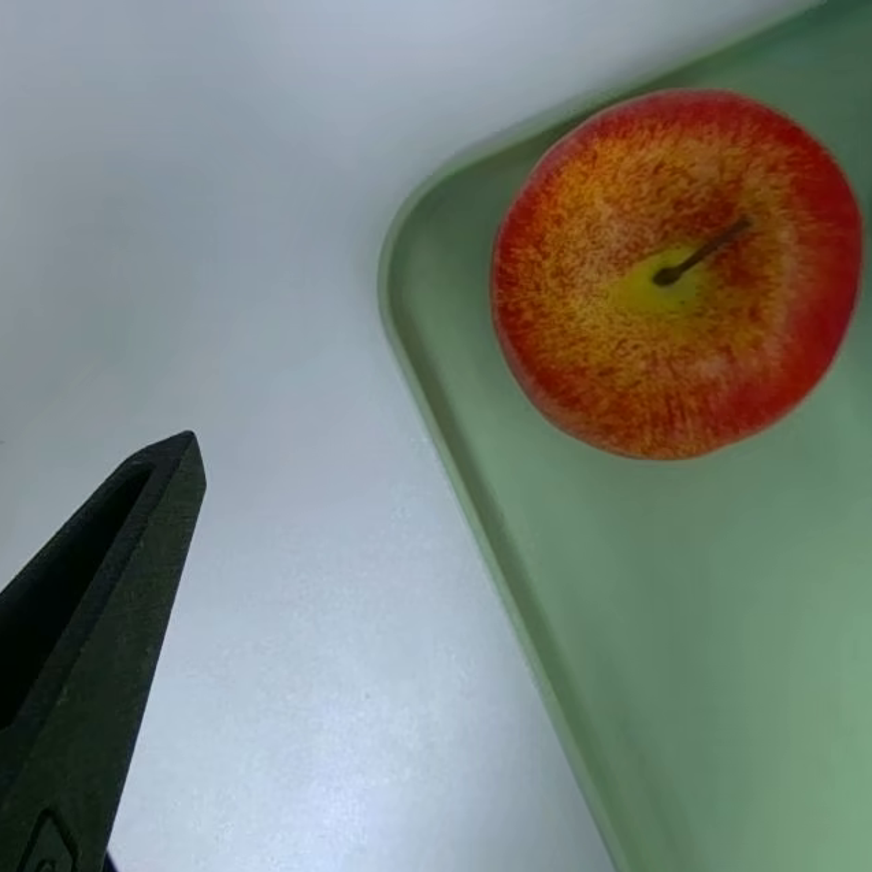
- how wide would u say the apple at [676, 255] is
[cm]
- 7.2 centimetres.
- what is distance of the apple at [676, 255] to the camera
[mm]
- 173 millimetres.
